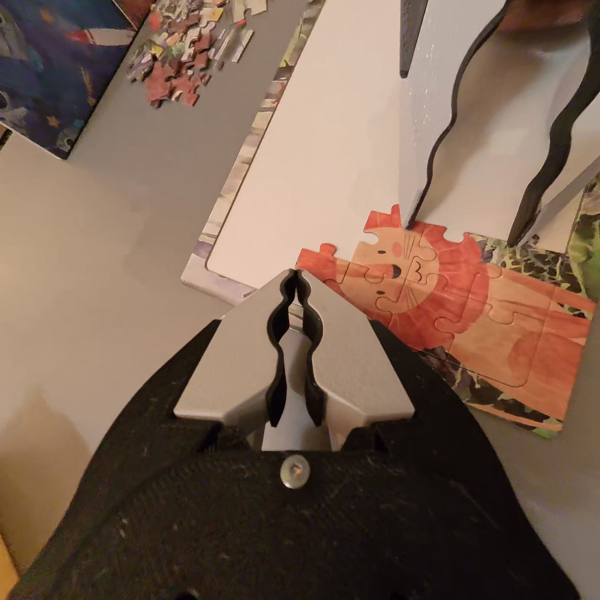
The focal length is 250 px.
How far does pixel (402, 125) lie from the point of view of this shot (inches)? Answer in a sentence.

The image puts pixel (402, 125) at a depth of 4.3 in.

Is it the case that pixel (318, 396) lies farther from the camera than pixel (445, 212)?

Nope.

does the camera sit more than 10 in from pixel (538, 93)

Nope.

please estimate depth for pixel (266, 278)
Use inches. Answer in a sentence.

The distance between the lens and pixel (266, 278) is 6.3 in.

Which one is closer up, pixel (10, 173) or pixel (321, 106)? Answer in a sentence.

Comparing how far pixel (10, 173) and pixel (321, 106) are from the camera, the nearer is pixel (321, 106).

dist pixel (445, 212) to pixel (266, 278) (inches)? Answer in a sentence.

The direct distance between pixel (445, 212) and pixel (266, 278) works out to 4.3 in.

